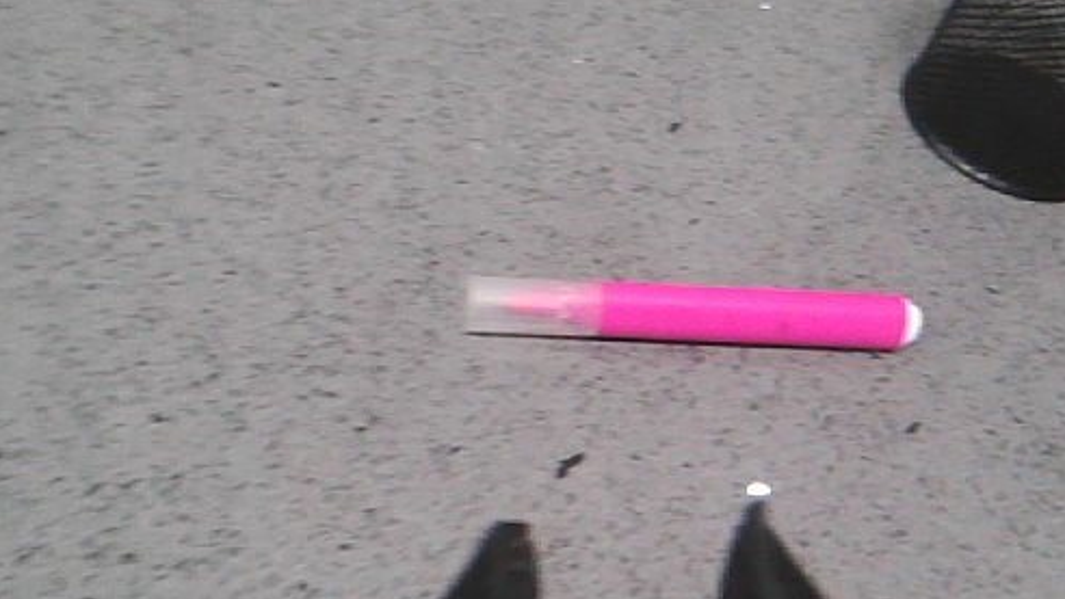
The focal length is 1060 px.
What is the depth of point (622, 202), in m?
0.325
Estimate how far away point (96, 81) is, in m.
0.302
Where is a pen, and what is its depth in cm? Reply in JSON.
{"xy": [503, 305], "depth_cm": 27.8}
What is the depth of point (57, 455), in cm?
23.3
